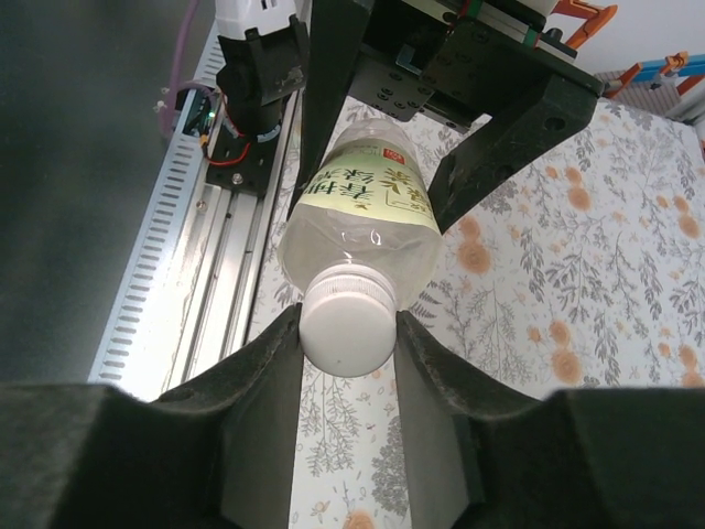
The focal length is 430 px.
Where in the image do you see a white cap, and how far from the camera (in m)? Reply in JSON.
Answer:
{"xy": [347, 328], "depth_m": 0.130}

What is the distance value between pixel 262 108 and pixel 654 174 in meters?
0.641

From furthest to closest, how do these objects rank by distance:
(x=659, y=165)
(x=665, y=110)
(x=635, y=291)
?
(x=665, y=110), (x=659, y=165), (x=635, y=291)

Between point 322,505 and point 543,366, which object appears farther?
point 543,366

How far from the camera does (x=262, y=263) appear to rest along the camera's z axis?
48.3cm

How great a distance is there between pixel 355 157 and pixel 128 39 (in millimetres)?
499

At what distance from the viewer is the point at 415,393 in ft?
0.317

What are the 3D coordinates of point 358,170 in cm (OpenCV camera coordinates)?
(0.2, -4.2, 19.6)

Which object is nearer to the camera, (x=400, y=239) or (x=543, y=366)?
(x=400, y=239)

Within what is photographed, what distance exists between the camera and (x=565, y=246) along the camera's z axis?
1.964ft

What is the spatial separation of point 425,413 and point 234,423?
0.126 ft

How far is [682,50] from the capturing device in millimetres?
728

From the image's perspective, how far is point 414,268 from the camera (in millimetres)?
165

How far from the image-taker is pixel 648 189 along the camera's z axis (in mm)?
691

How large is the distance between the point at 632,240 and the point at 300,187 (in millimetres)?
610

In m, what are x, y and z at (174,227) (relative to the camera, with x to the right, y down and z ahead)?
(-0.195, -0.038, 0.468)

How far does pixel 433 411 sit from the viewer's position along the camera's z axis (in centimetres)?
7.5

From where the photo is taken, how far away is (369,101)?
0.237 m
